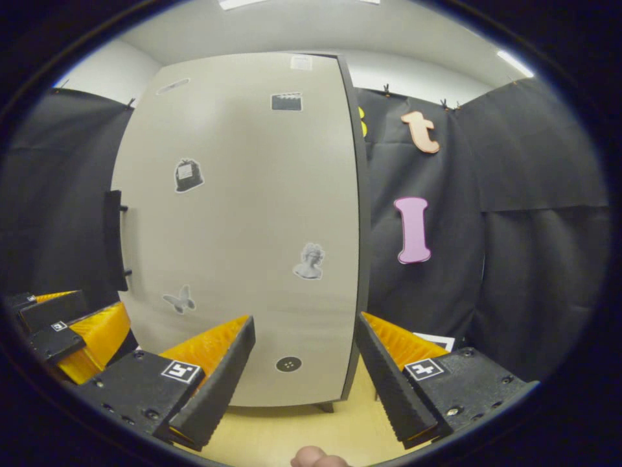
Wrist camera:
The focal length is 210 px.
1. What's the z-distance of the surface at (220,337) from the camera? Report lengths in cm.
11.0 centimeters.
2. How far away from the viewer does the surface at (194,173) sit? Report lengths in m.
0.189 meters.
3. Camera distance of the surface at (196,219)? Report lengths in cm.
19.2 centimeters.
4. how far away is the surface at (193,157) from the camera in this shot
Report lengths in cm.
18.7 centimeters.
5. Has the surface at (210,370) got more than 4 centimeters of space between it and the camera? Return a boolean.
True
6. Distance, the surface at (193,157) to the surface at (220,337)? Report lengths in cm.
19.5 centimeters.
